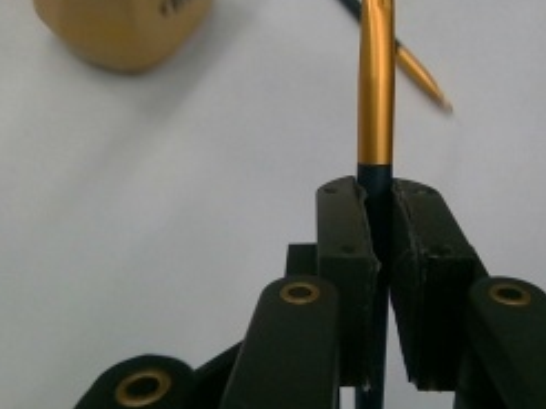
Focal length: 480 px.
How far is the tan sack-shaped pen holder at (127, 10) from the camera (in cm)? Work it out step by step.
Physical span ≈ 7.3 cm
Opposite edges: (36, 10), (207, 10)
Span in pixels = 207 - 36 = 171 px
Depth = focal length · physical span / span in pixels = 480 · 7.3 / 171 = 20.5 cm
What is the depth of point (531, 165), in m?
0.231
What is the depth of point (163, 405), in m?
0.058
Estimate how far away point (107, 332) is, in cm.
17.9
